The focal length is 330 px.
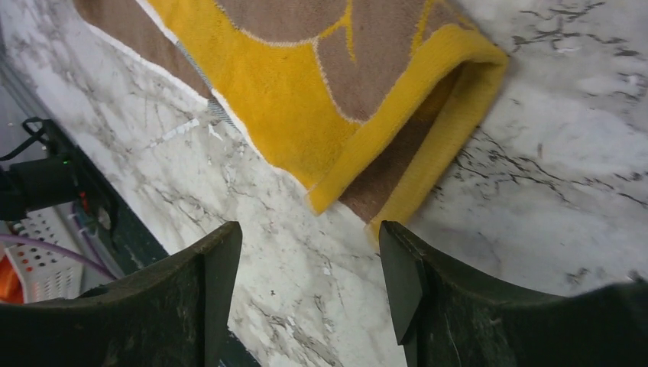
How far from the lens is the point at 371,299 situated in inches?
7.78

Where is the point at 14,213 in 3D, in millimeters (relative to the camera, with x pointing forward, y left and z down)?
(382, 364, 33)

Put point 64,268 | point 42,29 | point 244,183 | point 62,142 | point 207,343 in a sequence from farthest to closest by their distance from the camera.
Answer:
point 64,268 → point 62,142 → point 42,29 → point 244,183 → point 207,343

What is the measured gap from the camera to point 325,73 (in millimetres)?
163

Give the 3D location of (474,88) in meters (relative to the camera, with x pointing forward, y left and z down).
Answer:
(0.129, -0.058, -0.038)

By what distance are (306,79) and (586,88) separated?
0.117 m

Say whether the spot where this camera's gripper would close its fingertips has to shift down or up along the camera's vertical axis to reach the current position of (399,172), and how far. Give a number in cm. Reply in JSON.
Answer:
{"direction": "up", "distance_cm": 2.5}

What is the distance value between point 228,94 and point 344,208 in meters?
0.102

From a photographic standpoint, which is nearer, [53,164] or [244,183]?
[244,183]

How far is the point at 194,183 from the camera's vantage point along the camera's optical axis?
0.924ft

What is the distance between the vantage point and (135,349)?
0.212ft

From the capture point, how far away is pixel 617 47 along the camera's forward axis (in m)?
0.105

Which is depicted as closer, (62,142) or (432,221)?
(432,221)

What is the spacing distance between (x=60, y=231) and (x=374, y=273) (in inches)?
23.96

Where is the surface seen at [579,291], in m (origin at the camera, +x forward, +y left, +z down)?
(0.131, -0.101, 0.042)

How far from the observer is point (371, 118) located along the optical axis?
139mm

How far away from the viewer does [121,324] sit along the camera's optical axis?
0.196 feet

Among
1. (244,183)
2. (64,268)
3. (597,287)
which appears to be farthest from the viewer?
(64,268)

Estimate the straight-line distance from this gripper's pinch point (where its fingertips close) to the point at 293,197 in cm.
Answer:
6.7

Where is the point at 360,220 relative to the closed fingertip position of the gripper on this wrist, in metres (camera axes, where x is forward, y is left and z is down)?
(0.038, -0.026, 0.001)

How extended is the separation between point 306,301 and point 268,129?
0.408 feet

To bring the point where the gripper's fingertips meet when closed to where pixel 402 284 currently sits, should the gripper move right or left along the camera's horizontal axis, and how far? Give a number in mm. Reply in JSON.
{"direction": "right", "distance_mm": 32}

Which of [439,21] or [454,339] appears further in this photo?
[439,21]

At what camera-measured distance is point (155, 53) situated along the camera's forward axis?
0.832 ft

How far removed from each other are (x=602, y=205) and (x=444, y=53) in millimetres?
80

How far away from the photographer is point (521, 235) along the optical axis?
13.8cm

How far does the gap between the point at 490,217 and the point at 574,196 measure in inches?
1.24
